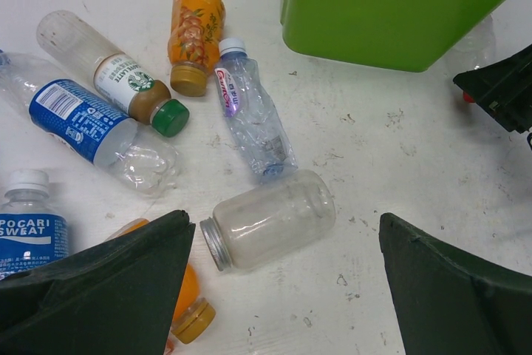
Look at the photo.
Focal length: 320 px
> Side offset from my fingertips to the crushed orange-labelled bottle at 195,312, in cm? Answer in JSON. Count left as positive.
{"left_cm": 8.6}
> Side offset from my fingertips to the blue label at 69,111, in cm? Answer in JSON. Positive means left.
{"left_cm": 21.3}
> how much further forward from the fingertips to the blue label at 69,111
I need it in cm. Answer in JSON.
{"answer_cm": 15.9}
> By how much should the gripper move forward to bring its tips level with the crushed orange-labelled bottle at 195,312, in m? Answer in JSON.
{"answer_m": 0.009}
